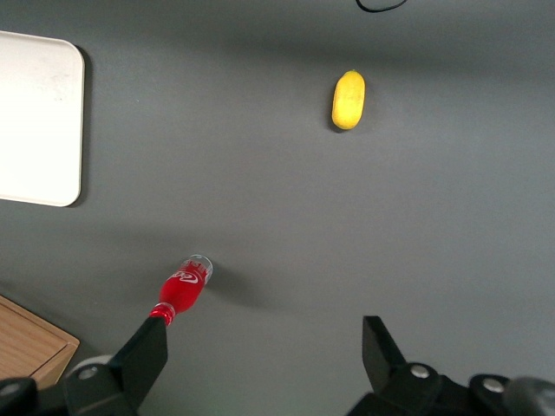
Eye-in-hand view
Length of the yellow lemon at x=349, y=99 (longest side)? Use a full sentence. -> The span of the yellow lemon at x=349, y=99 along its longest direction is 0.091 meters.
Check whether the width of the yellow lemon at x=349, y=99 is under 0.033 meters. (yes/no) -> No
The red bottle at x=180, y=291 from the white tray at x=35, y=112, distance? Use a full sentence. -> The Euclidean distance from the red bottle at x=180, y=291 to the white tray at x=35, y=112 measures 0.392 meters.
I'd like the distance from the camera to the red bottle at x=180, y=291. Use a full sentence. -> The distance from the camera to the red bottle at x=180, y=291 is 0.462 meters.
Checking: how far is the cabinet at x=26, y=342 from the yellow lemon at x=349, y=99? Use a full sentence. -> The yellow lemon at x=349, y=99 lies at a distance from the cabinet at x=26, y=342 of about 0.655 meters.
